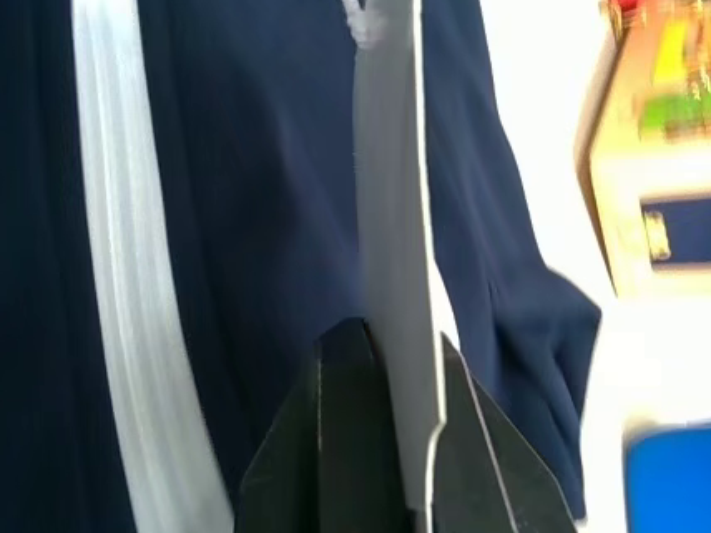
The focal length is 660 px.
3D dist the point at (14,185) to the point at (250,308) ... 0.05 metres.
estimated 3D distance, the point at (554,400) to the point at (613,294) ... 0.20 metres.
estimated 3D distance, the point at (22,238) to the point at (643,475) ... 0.39 metres.
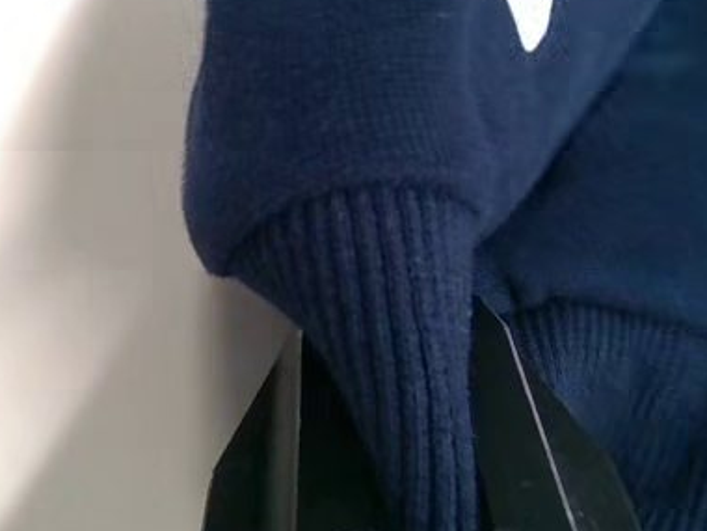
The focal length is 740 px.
3D dist the point at (687,328) to the point at (311,397) ... 0.06 metres.
estimated 3D distance, the point at (134,328) to the point at (13,177) ... 0.03 metres.
estimated 3D distance, the point at (120,317) to the point at (389,140) ... 0.05 metres.
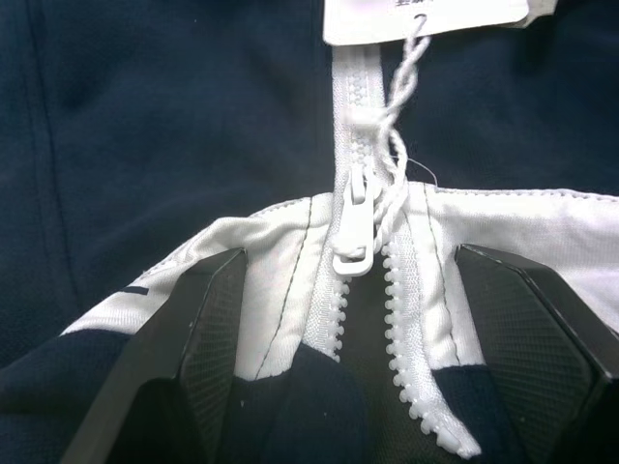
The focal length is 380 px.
3D dist the point at (551,430) to the point at (360,397) ... 0.04 metres.
estimated 3D distance, the point at (90,58) to the point at (291,26) ... 0.07 metres.
estimated 3D distance, the point at (469,342) to the point at (207,117) ... 0.10 metres.
